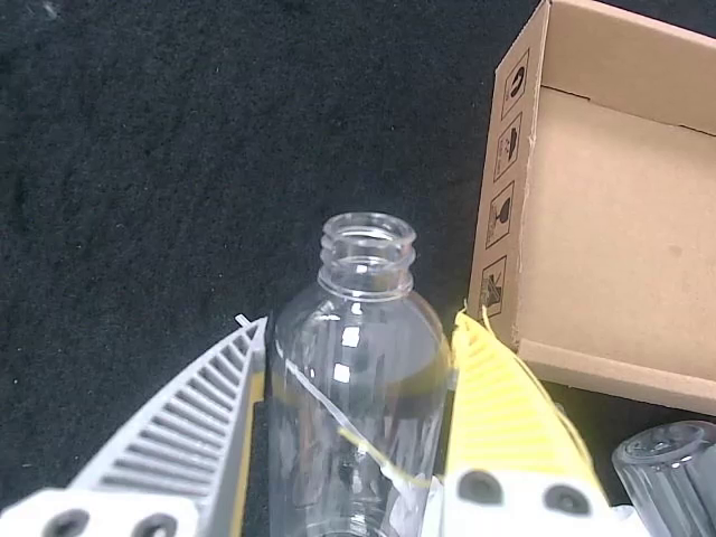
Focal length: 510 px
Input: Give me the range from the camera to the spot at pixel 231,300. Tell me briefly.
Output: The depth of the spot at pixel 231,300 is 0.210 metres.
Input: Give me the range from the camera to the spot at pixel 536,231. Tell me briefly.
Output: The depth of the spot at pixel 536,231 is 0.241 metres.
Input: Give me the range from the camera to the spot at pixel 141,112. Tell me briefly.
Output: The depth of the spot at pixel 141,112 is 0.227 metres.
